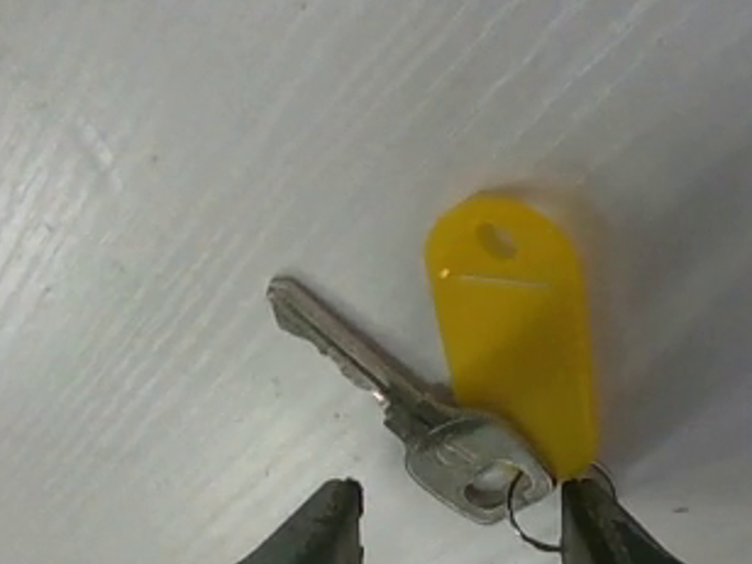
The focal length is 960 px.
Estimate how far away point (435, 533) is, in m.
0.169
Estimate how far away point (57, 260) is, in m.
0.152
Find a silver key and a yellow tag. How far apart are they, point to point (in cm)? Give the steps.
Silver key: pixel (465, 457), depth ≈ 14.7 cm
Yellow tag: pixel (509, 282), depth ≈ 12.9 cm
Difference across the image ≈ 2.6 cm
Depth difference = 14.7 - 12.9 = 1.8 cm
Straight-line distance = √(difference across the image² + depth difference²) = √(2.6² + 1.8²) = 3.2 cm
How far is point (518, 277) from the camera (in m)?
0.128
